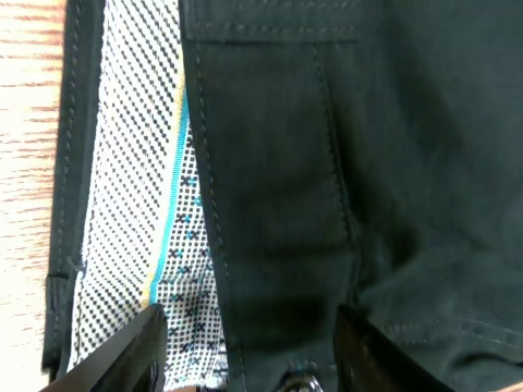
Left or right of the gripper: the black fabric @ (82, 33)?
left
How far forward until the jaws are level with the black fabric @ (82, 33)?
2.1 centimetres
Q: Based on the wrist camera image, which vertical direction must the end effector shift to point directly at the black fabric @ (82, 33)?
up
